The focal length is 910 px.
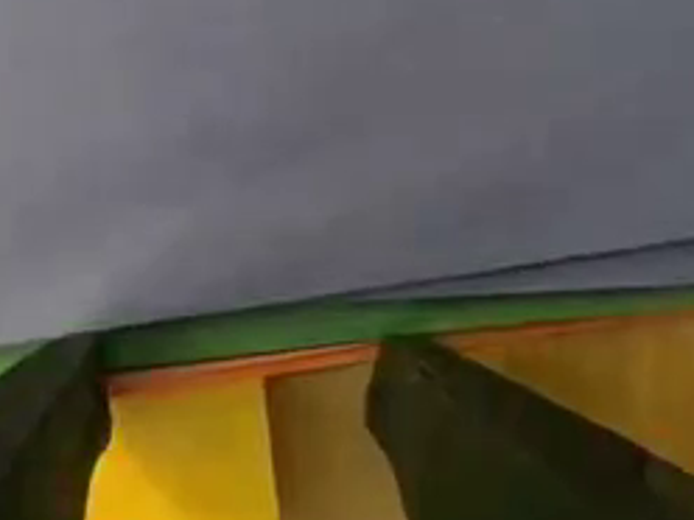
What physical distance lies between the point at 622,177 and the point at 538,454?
0.046m

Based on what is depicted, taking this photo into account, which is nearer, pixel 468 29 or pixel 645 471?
pixel 645 471

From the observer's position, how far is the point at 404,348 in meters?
0.106

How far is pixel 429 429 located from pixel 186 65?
51 mm

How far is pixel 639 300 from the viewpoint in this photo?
11.5 cm

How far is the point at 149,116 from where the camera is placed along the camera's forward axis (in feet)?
0.359

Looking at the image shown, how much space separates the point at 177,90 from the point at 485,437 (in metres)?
0.055

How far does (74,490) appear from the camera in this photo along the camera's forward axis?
88 millimetres

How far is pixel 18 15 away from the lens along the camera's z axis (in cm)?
10.7

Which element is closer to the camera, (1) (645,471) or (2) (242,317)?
(1) (645,471)

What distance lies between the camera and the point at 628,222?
114mm

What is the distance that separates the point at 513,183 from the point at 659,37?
2.4cm

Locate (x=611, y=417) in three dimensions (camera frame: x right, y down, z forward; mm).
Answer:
(30, 18, 115)

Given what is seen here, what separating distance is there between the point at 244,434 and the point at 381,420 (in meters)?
0.016

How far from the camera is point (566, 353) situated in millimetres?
114

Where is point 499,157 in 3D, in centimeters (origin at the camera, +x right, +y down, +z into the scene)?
(1.7, -1.2, 11.3)

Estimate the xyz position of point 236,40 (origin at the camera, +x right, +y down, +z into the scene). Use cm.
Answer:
(-1.4, -2.7, 10.9)

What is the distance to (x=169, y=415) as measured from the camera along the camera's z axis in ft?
0.361

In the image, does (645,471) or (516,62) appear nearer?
(645,471)

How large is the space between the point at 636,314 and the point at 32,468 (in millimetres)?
74

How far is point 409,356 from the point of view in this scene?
0.103 m
